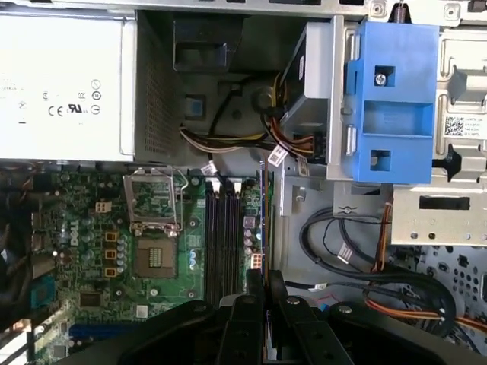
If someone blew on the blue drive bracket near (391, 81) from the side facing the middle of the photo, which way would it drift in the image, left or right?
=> Right
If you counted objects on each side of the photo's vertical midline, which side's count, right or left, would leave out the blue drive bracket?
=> Left
